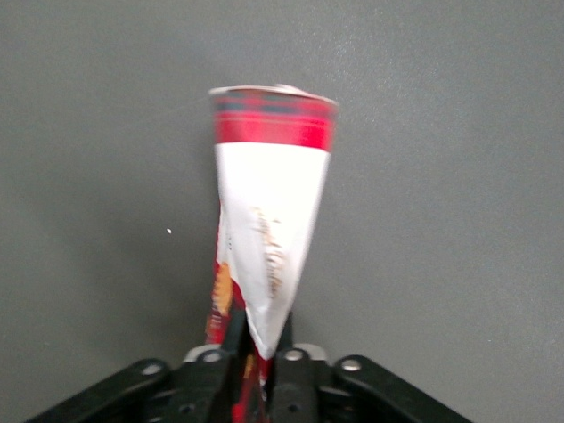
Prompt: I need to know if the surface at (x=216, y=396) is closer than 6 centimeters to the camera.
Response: no

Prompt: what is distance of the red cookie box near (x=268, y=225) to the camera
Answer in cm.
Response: 13.0 centimeters

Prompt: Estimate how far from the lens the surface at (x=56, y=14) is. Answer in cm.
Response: 21.2 centimeters

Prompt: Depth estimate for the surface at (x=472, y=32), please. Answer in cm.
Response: 21.4 centimeters

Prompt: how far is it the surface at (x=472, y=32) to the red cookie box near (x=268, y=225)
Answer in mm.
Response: 189 millimeters

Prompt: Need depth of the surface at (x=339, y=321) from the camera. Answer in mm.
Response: 239 millimeters

